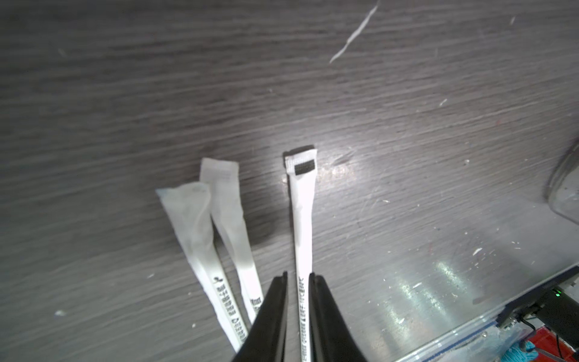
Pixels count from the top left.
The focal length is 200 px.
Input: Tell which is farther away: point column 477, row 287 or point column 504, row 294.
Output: point column 504, row 294
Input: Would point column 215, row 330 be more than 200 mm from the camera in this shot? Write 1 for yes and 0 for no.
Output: 0
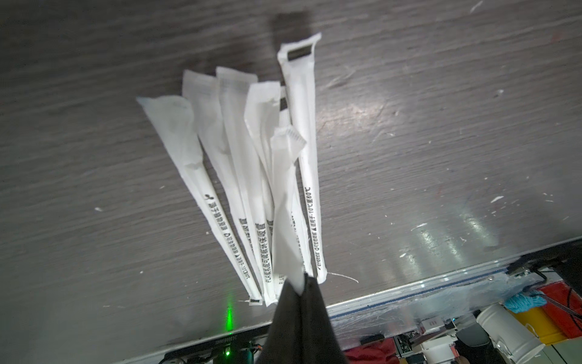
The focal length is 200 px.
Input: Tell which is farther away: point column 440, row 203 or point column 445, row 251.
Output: point column 445, row 251
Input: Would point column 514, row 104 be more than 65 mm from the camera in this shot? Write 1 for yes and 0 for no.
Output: 1
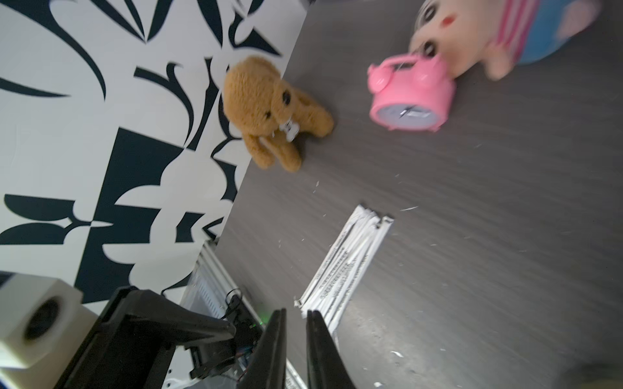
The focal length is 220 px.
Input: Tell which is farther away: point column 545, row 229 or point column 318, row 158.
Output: point column 318, row 158
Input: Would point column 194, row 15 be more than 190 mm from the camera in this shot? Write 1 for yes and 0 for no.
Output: 1
